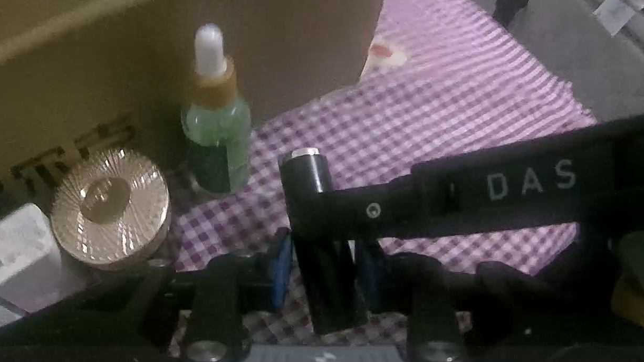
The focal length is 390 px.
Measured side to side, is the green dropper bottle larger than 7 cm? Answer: No
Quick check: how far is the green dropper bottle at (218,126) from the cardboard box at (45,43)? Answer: Approx. 8.5 cm
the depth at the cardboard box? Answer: Approx. 11.5 cm
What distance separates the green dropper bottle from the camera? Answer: Approx. 17.2 cm
